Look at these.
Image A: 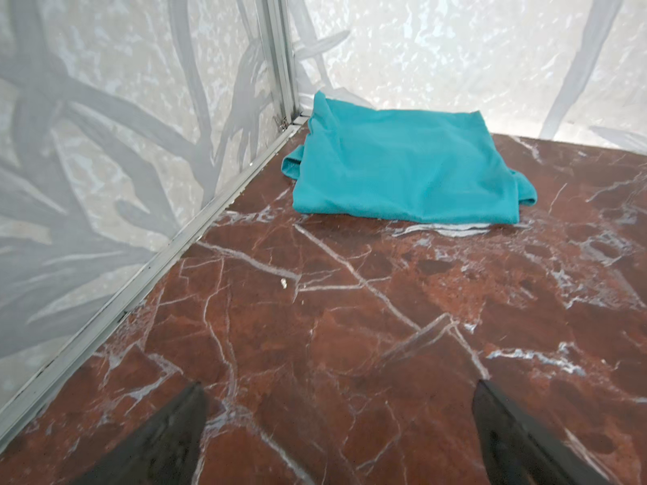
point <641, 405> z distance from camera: 143 millimeters
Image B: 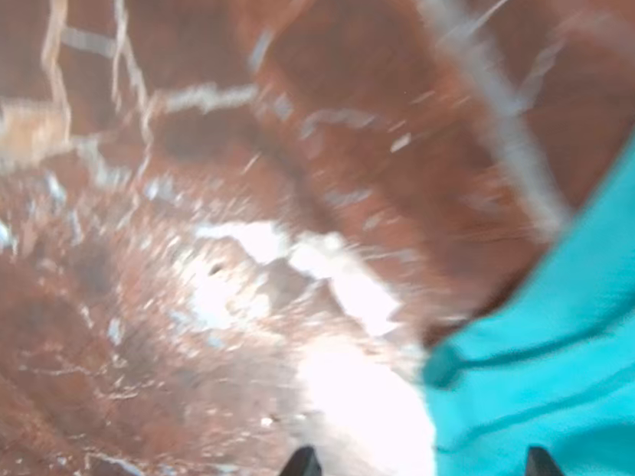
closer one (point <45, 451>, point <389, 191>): point <389, 191>
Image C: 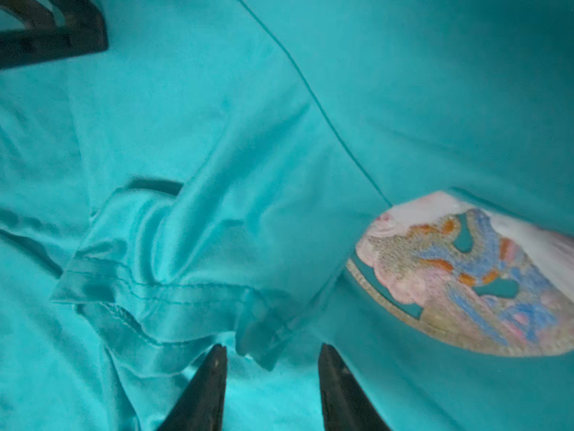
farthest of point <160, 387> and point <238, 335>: point <160, 387>
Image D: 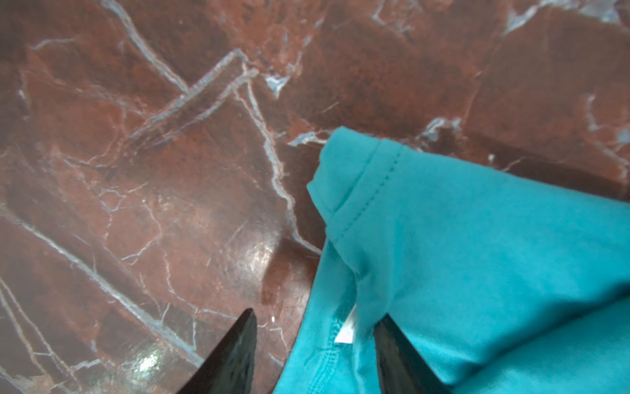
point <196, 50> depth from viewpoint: 78 millimeters
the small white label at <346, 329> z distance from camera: 96 millimeters
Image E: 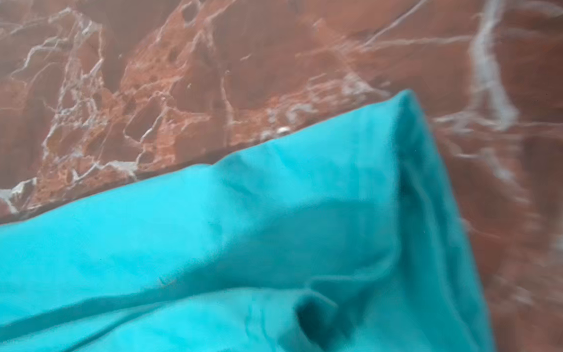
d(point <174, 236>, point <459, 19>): 165 millimeters
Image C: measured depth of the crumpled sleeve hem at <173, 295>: 103 millimeters
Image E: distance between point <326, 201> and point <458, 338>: 73 millimeters
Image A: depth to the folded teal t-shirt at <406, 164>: 271 millimeters
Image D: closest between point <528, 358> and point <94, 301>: point <528, 358>
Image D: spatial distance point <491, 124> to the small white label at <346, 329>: 91 millimeters
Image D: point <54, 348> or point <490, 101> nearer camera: point <490, 101>
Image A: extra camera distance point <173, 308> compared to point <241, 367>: 33 millimeters
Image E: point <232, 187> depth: 163 millimeters
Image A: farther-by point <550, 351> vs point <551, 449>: 106 millimeters
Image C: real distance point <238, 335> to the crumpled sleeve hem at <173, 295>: 33 millimeters
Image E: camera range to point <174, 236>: 170 millimeters
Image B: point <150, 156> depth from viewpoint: 139 millimeters
